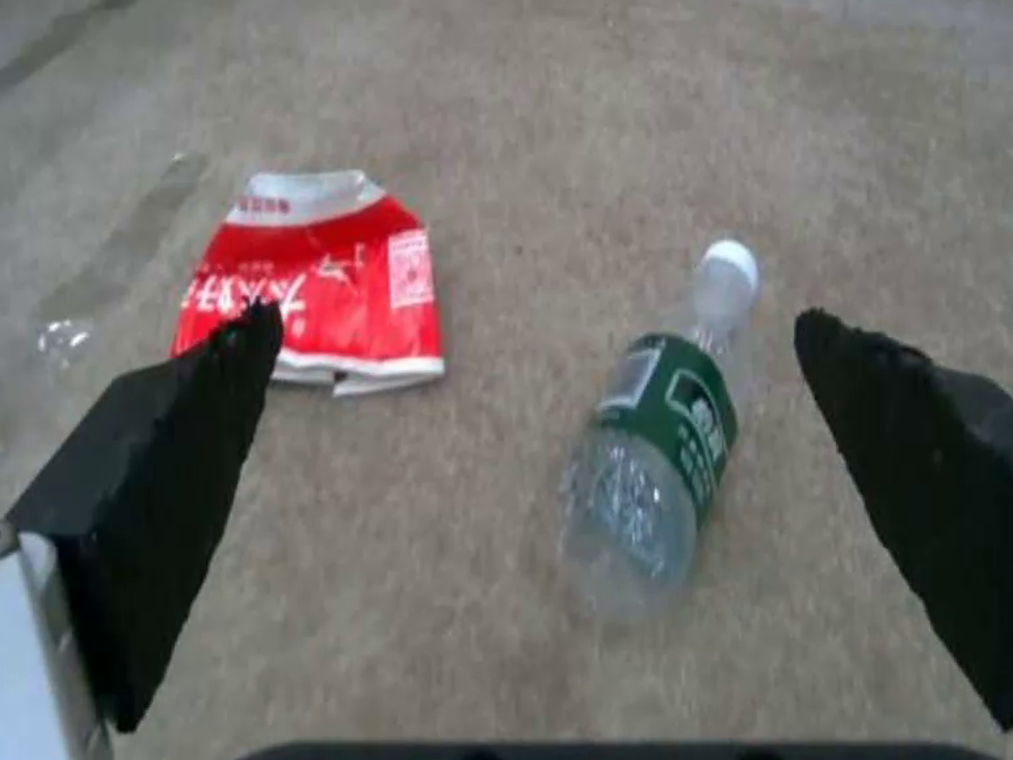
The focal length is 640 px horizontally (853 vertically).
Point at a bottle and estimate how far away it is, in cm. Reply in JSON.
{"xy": [661, 445], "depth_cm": 25.3}
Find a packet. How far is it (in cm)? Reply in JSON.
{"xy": [319, 281], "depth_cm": 37.2}
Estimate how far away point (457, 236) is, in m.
0.440
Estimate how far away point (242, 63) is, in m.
0.616
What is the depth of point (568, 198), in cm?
45.2
